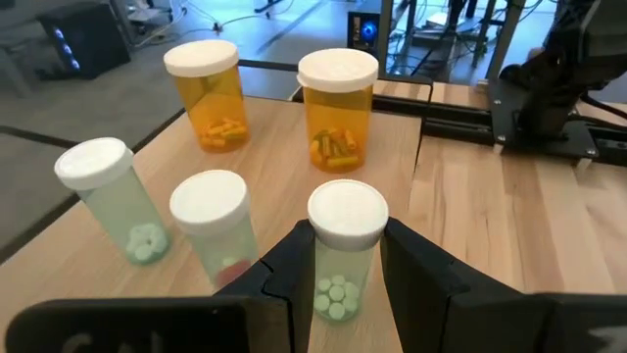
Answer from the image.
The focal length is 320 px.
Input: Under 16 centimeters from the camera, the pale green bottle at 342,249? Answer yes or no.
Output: Yes
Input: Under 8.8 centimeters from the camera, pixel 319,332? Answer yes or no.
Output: No
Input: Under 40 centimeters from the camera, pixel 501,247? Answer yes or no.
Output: Yes
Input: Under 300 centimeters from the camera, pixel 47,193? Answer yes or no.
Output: Yes
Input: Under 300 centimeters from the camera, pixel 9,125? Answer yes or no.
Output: Yes
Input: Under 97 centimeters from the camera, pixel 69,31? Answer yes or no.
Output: No
